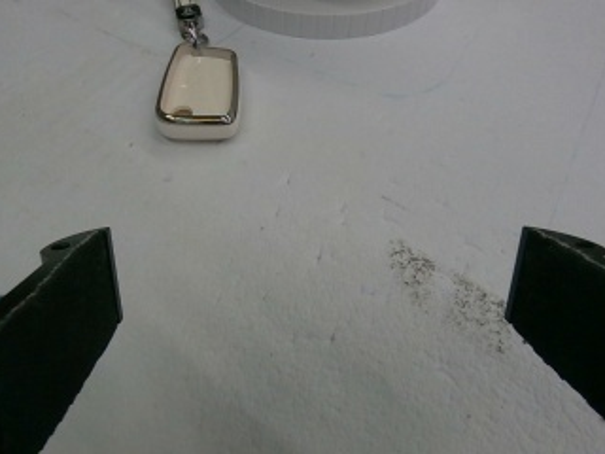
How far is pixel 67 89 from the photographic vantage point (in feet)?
0.71

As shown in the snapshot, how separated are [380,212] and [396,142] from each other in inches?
1.75

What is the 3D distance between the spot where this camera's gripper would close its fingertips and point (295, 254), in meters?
0.05

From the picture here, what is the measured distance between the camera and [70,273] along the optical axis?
0.07 m

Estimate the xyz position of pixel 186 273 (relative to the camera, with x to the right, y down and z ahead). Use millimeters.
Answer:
(-46, 18, 158)

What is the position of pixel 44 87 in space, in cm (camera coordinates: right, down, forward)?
(-14.5, -7.8, 21.7)

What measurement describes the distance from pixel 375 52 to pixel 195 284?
177 mm

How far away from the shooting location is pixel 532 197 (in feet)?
0.62

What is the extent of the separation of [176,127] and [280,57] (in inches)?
3.43

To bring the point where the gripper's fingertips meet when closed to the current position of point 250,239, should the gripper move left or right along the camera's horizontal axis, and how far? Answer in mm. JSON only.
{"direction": "left", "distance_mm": 21}

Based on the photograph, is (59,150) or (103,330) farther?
(59,150)

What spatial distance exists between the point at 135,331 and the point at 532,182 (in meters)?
0.18

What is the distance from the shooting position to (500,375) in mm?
144

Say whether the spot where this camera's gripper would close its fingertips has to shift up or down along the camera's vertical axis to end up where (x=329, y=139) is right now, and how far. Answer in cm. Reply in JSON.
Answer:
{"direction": "up", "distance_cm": 5.2}

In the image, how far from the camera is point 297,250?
0.17m

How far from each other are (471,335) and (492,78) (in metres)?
0.15

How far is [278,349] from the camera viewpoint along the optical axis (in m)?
0.14

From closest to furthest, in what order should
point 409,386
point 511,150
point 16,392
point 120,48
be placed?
1. point 16,392
2. point 409,386
3. point 511,150
4. point 120,48

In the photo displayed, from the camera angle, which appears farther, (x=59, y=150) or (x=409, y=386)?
(x=59, y=150)

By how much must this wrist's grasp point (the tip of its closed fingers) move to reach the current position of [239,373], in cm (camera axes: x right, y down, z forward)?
(-2.1, 4.1, 2.5)

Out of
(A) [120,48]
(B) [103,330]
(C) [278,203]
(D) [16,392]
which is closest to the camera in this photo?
(D) [16,392]

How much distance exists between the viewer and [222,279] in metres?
0.16

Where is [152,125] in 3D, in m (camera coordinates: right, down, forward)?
(-0.077, -0.052, 0.203)

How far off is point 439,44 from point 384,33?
33mm

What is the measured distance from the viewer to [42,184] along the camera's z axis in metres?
0.18

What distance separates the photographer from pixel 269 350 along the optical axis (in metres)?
0.14

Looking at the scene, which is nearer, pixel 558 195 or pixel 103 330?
pixel 103 330
